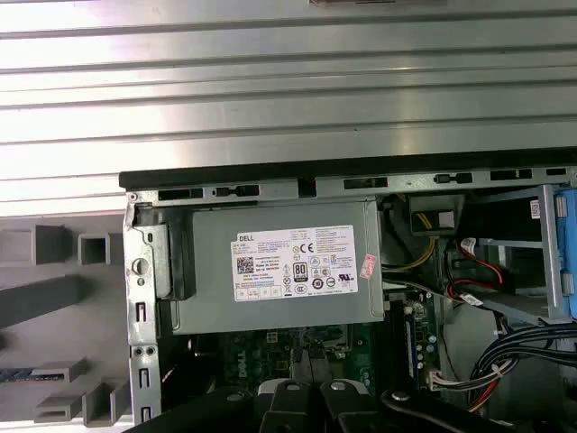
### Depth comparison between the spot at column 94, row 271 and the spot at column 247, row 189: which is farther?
spot at column 94, row 271

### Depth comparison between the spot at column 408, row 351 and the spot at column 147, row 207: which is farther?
spot at column 408, row 351

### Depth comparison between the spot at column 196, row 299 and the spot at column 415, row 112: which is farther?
spot at column 415, row 112

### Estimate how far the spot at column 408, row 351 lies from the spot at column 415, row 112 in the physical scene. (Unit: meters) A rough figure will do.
0.25

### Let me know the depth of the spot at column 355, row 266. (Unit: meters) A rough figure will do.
0.22

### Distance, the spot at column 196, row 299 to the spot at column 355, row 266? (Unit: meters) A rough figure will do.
0.10

